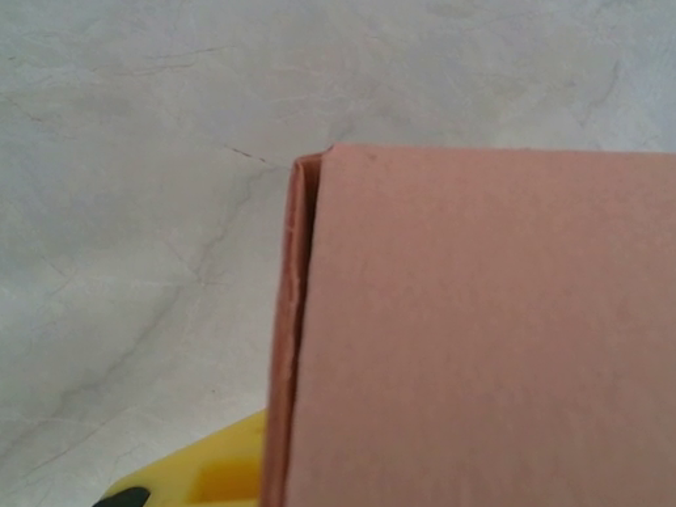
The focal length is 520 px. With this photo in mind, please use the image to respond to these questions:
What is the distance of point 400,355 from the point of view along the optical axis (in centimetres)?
4.7

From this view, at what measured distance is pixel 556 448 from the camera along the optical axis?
43 millimetres

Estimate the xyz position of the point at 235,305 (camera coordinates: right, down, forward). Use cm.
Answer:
(-4.7, 2.4, 23.7)

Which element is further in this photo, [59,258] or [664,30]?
[664,30]

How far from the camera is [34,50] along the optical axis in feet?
0.728

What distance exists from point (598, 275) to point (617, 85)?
449mm

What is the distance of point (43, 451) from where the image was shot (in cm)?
19.1

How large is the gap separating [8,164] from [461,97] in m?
0.262

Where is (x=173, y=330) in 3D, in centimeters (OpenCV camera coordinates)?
(-7.1, 3.3, 22.2)

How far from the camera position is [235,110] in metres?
0.260

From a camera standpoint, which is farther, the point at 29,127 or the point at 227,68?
the point at 227,68

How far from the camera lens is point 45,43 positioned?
0.738 feet

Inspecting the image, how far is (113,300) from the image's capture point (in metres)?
0.214

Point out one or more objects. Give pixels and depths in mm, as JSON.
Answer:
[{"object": "paper box", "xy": [519, 354], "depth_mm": 47}]

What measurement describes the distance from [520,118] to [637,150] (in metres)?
0.129

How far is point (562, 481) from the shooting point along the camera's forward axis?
1.67 inches

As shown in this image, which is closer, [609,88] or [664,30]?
[609,88]

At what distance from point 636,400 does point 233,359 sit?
7.99 inches
